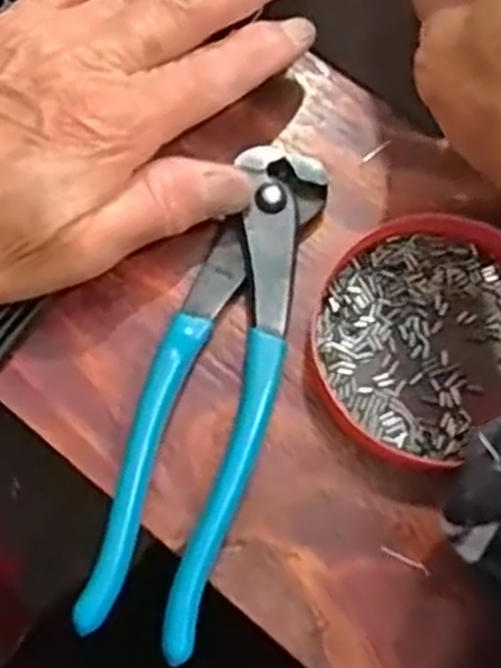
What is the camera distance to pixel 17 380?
285mm

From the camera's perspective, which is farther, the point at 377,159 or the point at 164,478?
the point at 377,159

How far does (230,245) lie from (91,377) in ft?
0.210

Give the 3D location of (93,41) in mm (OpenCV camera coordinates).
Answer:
(-48, -90, 265)

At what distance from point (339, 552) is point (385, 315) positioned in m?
0.078

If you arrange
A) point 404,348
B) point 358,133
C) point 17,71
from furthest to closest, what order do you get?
point 358,133 → point 404,348 → point 17,71

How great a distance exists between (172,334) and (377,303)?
69mm

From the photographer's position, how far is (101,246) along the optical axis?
265mm

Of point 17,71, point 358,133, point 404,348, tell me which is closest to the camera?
point 17,71

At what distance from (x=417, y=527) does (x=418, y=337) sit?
0.061 m

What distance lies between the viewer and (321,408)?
11.26 inches

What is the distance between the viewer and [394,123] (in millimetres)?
318

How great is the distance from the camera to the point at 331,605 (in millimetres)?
270

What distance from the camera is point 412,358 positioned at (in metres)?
0.289

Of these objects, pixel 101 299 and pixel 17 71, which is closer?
pixel 17 71

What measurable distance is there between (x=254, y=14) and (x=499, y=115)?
111 mm

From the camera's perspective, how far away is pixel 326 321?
0.956ft

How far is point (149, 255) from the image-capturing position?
29.8 cm

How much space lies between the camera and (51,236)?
254mm

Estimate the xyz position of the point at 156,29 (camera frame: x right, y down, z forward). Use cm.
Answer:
(-2.9, -9.3, 26.5)

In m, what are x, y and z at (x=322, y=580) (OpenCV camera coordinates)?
(0.022, 0.076, 0.272)

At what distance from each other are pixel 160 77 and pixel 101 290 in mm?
73
